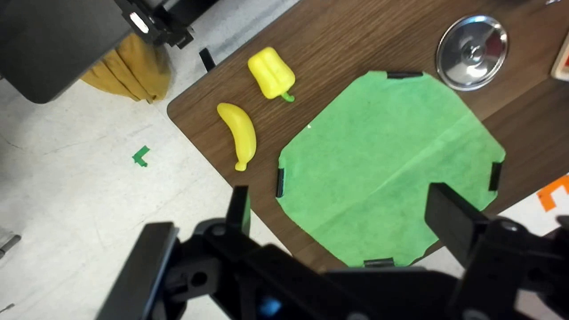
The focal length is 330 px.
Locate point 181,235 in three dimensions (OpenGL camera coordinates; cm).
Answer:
(-41.5, -29.8, -130.5)

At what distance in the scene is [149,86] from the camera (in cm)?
93.0

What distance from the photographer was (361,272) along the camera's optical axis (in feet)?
0.317

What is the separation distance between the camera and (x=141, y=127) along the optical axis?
113.2 cm

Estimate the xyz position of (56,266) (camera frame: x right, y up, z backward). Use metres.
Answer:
(-0.934, -0.432, -1.331)

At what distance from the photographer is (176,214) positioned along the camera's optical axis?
4.162 feet

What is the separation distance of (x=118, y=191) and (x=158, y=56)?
576 mm

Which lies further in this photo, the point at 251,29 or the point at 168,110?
the point at 251,29

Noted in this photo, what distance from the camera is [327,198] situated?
49.3 centimetres

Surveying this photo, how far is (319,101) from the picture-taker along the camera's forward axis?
437 millimetres

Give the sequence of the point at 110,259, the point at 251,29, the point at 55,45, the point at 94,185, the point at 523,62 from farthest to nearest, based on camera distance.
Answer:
1. the point at 110,259
2. the point at 94,185
3. the point at 251,29
4. the point at 523,62
5. the point at 55,45

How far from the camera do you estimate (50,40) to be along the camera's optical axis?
0.339 meters

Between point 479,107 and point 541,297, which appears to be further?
point 479,107

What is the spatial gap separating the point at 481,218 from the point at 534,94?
16.78 inches

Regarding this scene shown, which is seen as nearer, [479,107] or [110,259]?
[479,107]

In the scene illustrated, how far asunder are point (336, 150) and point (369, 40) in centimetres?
15.0

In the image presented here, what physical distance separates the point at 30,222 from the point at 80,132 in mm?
446

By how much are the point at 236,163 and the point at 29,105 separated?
1.018m

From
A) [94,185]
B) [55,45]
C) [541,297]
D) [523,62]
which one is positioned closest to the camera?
[541,297]

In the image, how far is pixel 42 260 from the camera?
1317mm

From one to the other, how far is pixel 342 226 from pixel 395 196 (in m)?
0.093

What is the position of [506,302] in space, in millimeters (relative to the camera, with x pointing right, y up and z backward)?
(51, -32, -75)

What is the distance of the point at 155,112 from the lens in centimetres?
111.2
